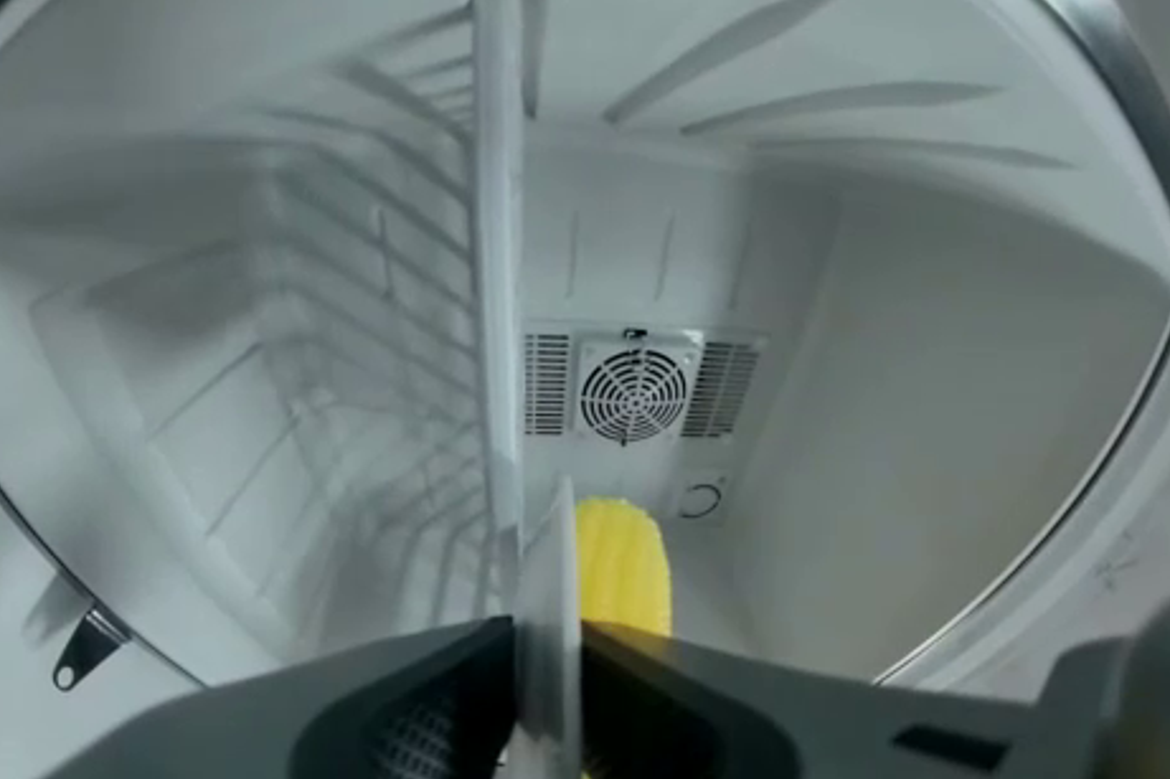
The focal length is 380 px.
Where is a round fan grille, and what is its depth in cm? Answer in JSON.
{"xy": [633, 394], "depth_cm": 27.2}
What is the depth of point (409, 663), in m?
0.070
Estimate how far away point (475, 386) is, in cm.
27.7
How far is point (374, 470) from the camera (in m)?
0.322
